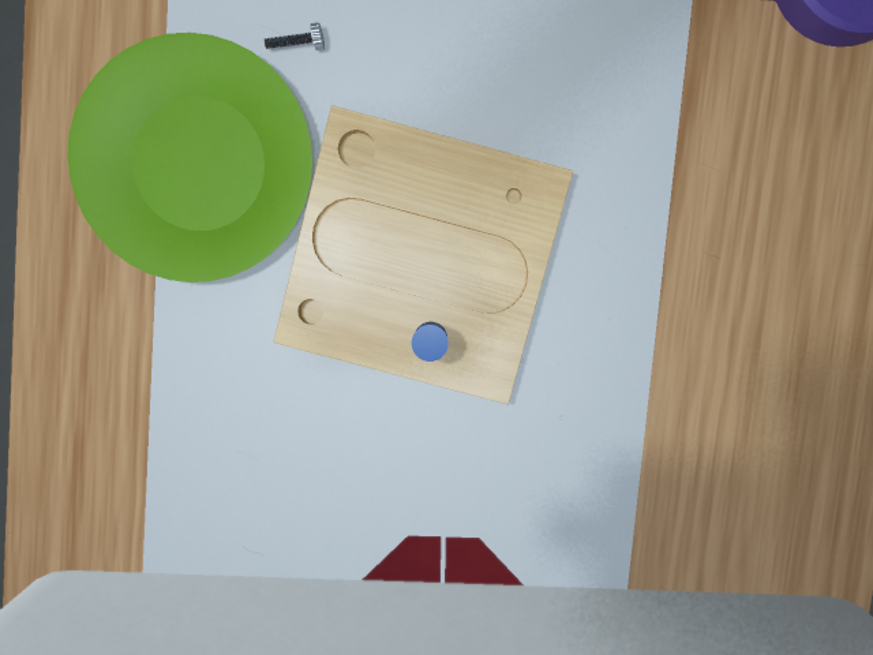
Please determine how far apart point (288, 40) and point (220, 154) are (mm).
80 mm.
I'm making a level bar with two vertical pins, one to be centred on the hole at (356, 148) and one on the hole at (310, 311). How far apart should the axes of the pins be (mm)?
101 mm.
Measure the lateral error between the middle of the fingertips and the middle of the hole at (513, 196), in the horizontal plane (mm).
116 mm.
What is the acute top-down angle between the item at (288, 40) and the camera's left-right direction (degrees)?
8 degrees.
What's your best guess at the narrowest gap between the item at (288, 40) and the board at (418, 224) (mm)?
36 mm.
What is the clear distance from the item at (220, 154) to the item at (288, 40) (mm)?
10 mm.
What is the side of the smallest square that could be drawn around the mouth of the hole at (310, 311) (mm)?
16 mm.
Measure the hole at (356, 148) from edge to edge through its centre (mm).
22 mm.
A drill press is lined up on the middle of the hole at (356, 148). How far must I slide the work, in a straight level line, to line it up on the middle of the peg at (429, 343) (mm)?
121 mm.
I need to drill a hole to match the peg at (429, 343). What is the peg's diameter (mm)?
20 mm.
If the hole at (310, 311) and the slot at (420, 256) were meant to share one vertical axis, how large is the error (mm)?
75 mm.
